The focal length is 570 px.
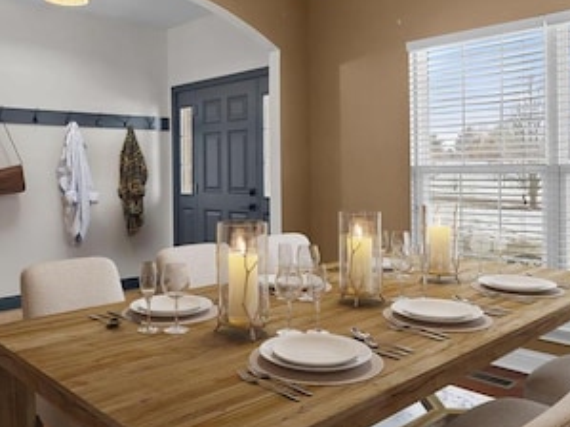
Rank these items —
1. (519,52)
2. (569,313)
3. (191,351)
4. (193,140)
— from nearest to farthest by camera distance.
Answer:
(191,351)
(569,313)
(519,52)
(193,140)

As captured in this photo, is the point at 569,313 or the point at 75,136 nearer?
the point at 569,313

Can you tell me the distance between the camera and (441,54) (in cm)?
364

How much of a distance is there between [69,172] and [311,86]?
228 centimetres

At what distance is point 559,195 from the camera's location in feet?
10.7

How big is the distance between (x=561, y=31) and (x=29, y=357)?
10.2 feet

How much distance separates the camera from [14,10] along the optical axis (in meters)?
4.64

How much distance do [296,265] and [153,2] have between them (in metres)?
3.96

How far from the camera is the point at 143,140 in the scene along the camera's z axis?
18.5ft

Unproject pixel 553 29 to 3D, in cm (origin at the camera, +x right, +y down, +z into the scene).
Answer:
(149, -103, 318)

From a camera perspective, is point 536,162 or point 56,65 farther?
point 56,65

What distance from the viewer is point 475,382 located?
3.17 m

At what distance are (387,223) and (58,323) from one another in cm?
271

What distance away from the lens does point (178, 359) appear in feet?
4.39

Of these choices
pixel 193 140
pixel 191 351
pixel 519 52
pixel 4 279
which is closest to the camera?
pixel 191 351

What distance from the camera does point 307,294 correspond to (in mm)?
1576

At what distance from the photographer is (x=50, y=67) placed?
4898mm

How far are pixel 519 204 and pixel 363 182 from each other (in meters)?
1.07

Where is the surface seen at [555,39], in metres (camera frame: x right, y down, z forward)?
(1.50, -0.98, 3.19)

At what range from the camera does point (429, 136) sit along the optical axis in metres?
3.75

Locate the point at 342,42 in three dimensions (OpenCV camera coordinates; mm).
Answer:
(415, -1261, 4132)

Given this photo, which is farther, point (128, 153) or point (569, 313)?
point (128, 153)

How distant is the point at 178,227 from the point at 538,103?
146 inches
